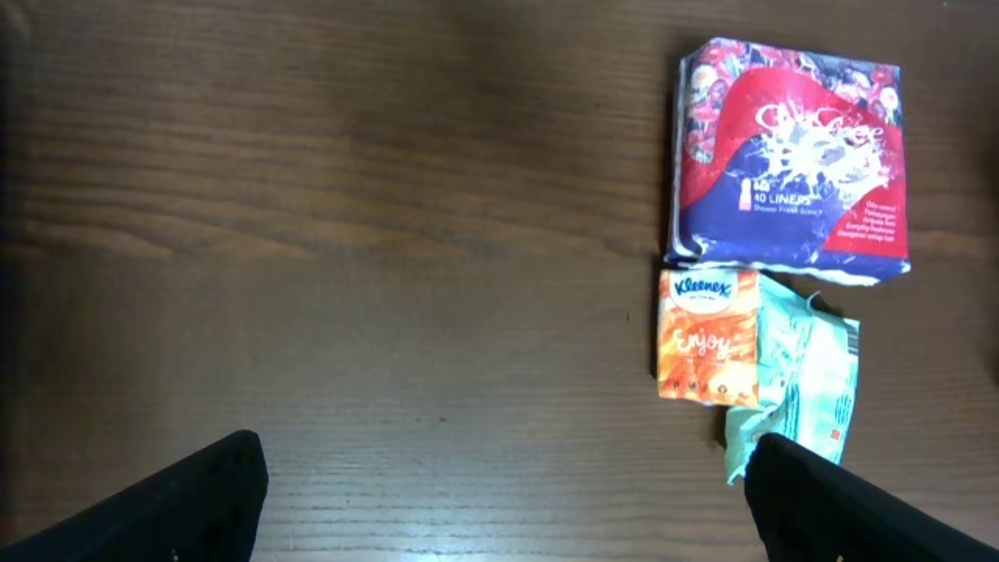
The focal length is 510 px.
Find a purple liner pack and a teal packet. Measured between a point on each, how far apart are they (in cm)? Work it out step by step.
Purple liner pack: at (789, 174), depth ≈ 26.4 cm
Teal packet: at (809, 341), depth ≈ 28.6 cm
Gap across the image ≈ 9.3 cm
Depth gap = 28.6 - 26.4 = 2.2 cm
Distance = √(gap across the image² + depth gap²) = √(9.3² + 2.2²) = 9.6 cm
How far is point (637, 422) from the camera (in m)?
0.303
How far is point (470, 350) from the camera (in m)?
0.291
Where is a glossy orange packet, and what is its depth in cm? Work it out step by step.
Position in the image: (709, 297)
Edges: (706, 401), (711, 268)
Span in pixels = √((711 - 706)² + (401 - 268)²) = 133 px
Actual span ≈ 7.3 cm
Distance from the camera = focal length × actual span / span in pixels = 510 × 7.3 / 133 = 28.0 cm
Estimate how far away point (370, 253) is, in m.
0.287
